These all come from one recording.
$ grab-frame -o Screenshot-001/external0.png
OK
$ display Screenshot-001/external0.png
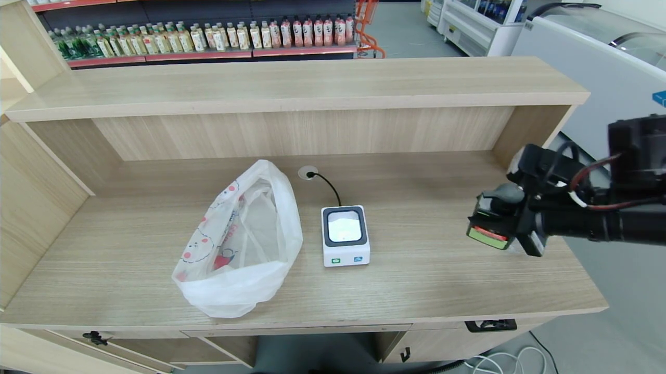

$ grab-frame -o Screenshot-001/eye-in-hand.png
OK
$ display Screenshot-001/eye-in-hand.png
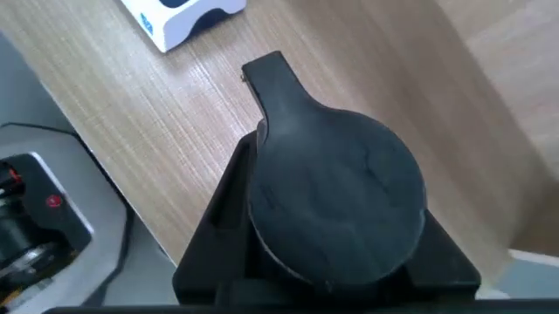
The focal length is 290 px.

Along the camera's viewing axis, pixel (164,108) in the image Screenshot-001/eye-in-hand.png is 28 centimetres out.
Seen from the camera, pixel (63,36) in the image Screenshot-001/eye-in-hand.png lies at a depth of 27 centimetres.
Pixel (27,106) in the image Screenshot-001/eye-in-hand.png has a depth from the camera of 86 centimetres.
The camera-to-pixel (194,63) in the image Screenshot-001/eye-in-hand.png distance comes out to 30 centimetres.
